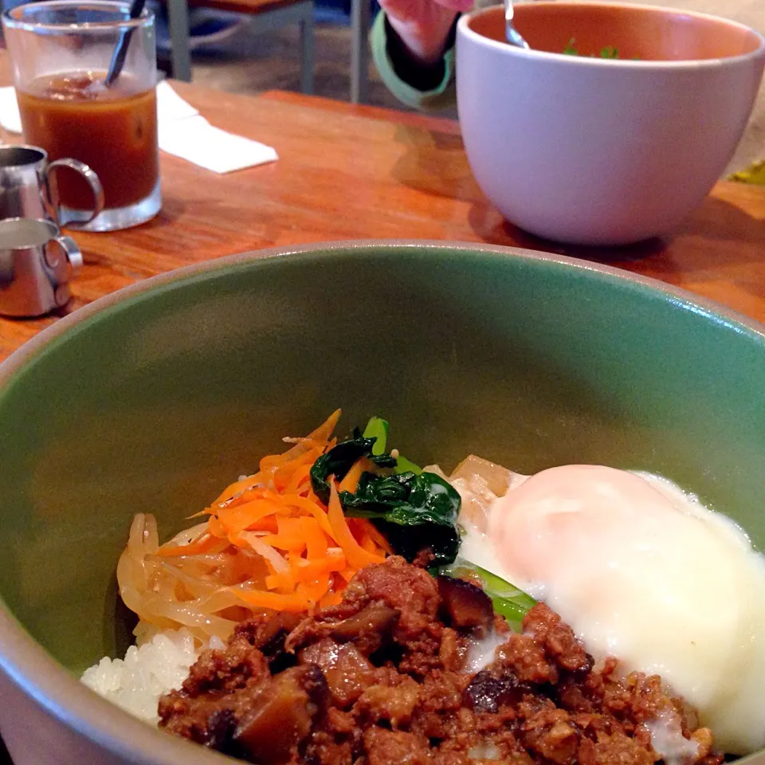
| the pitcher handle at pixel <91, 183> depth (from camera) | 59 cm |
